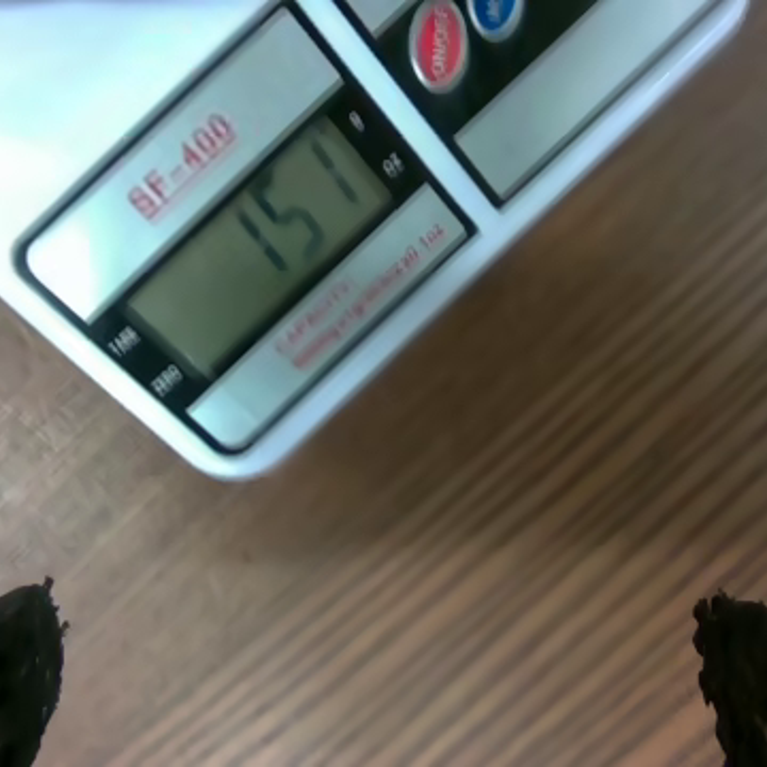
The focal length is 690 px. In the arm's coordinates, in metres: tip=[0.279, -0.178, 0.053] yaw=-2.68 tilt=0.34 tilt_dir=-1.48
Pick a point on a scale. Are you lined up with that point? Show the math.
Scale: at (248, 254)
Where the gripper would land: (358, 488)
Error right in the image ≈ -0.022 m
Error up in the image ≈ 0.052 m
Image right, in the arm's axes = (cos(yaw), sin(yaw)) = (cos(-2.68), sin(-2.68)) = (-0.895, -0.445)
Image up, in the arm's axes = (-sin(yaw), cos(yaw)) = (0.445, -0.895)
Move = error right × image right + error up × image up = -0.022 × (-0.895, -0.445) + 0.052 × (0.445, -0.895) = (0.043, -0.037) m
Target = tip + move = (0.279, -0.178) + (0.043, -0.037) = (0.322, -0.215) m
Length of the move = √(0.043² + (-0.037)²) = 0.057 m
Lined up (within 0.02 m)? 0.057 ≥ 0.02, so no
